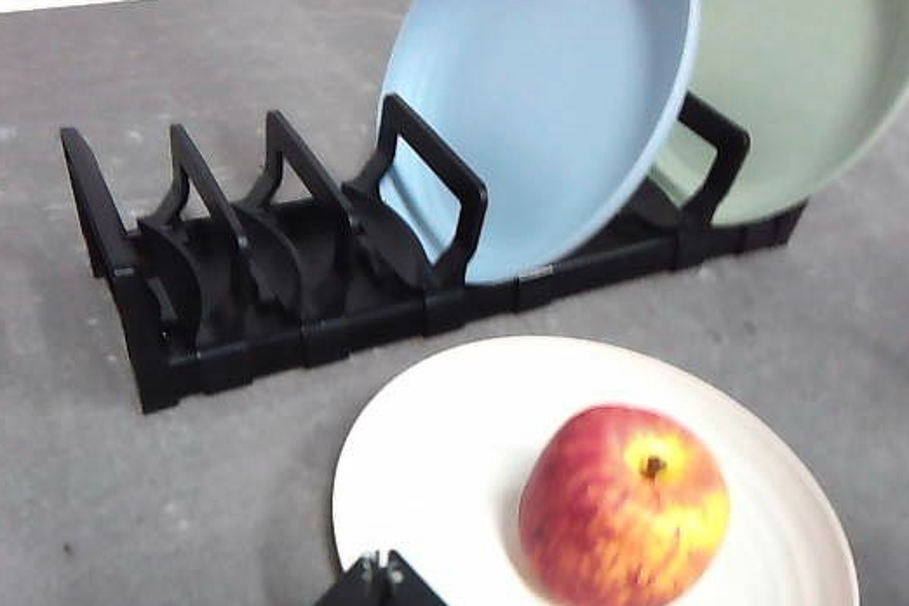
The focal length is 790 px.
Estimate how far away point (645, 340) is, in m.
0.429
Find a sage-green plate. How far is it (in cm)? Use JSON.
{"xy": [814, 75], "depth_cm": 43.8}
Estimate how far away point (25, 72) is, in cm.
57.4
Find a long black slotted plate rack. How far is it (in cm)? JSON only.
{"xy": [276, 295], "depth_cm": 39.9}
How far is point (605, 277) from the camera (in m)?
0.453
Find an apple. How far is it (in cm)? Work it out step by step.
Pixel: (624, 507)
Opposite edges: (533, 469), (711, 558)
Apparent span = sqrt((711 - 533)**2 + (558 - 469)**2) = 199 px
Real span ~ 6.8 cm
Distance from the camera = focal length * real span / apparent span = 790 * 6.8 / 199 = 27.0 cm
